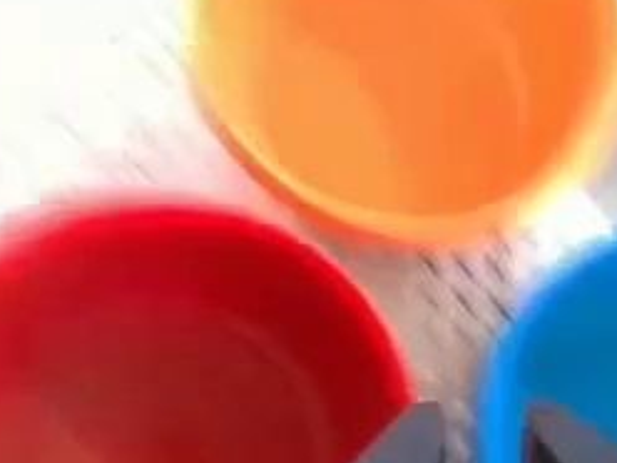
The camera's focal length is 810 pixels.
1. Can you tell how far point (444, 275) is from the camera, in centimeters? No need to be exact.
26 centimeters
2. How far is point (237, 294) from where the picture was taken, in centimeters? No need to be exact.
22 centimeters
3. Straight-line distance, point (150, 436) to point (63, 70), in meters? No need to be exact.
0.11 meters
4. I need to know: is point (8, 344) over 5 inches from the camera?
yep
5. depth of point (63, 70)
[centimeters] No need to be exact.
26 centimeters
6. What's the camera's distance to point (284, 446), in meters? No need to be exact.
0.23 meters
